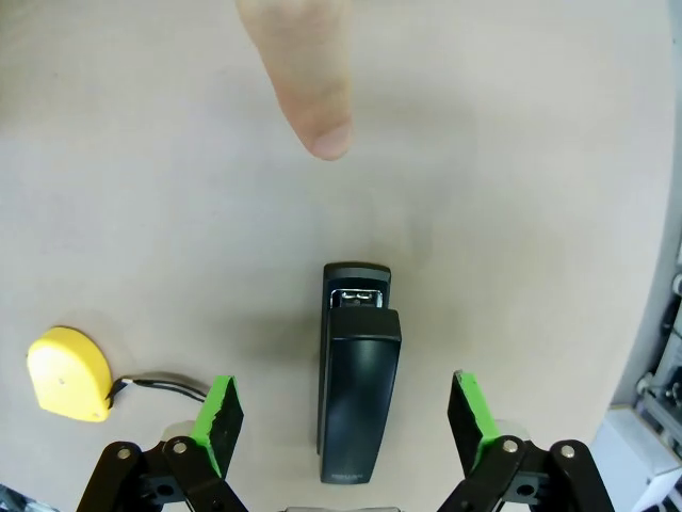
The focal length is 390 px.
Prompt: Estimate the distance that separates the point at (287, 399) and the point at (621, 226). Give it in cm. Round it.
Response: around 22 centimetres

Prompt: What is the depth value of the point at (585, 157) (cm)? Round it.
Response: around 17 centimetres

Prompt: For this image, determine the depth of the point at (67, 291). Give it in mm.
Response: around 186 millimetres

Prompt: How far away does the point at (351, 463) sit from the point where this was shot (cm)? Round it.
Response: around 17 centimetres

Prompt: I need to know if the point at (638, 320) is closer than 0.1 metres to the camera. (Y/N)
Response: N

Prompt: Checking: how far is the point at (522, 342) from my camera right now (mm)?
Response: around 205 millimetres

